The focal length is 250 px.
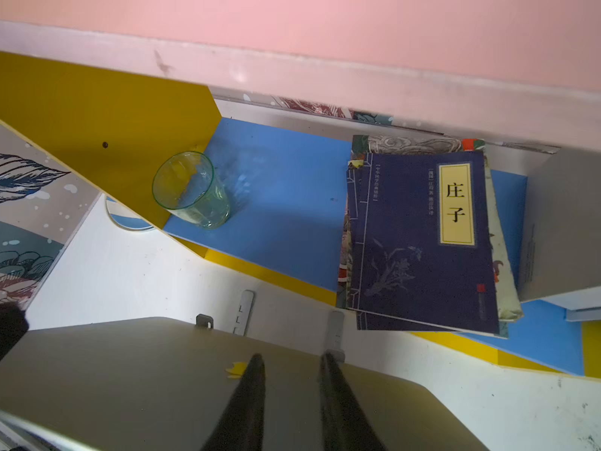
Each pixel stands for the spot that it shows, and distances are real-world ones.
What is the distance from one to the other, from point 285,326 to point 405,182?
0.282 metres

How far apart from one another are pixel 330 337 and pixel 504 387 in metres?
0.246

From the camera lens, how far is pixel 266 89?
7.0 cm

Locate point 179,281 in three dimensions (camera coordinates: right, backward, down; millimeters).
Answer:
(-230, -473, 99)

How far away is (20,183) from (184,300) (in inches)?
16.02

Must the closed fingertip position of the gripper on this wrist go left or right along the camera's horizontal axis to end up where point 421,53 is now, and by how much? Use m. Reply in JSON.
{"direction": "right", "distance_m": 0.029}

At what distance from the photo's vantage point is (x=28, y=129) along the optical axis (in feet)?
0.612

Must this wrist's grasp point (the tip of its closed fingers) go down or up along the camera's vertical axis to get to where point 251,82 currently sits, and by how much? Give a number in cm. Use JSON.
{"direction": "up", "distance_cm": 8.7}

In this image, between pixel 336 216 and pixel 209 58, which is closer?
pixel 209 58

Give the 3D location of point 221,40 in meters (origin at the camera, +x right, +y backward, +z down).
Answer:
(-0.021, -0.065, -0.045)

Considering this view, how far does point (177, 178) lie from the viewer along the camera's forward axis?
31.1cm

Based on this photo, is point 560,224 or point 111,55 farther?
point 560,224

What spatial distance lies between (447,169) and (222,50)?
12.02 inches

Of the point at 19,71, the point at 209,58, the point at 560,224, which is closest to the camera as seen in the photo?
the point at 209,58

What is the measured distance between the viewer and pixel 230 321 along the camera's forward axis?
0.436 meters

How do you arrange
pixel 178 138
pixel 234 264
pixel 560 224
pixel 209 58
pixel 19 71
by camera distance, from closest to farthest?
pixel 209 58
pixel 19 71
pixel 560 224
pixel 178 138
pixel 234 264

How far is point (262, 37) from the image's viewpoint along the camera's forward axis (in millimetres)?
64

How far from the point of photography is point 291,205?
347 mm

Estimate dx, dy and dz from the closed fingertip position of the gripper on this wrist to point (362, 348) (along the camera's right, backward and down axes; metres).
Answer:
(0.100, -0.309, 0.131)

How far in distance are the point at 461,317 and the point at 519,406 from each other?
24.3cm

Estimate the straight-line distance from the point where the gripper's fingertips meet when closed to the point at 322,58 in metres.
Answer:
0.094

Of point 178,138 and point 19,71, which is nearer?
point 19,71

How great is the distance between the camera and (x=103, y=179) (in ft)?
0.826

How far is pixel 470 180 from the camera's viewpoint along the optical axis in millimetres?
289

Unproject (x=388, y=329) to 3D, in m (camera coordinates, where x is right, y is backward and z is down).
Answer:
(0.090, -0.264, 0.099)

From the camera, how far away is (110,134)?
0.817ft

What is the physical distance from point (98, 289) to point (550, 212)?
0.697 meters
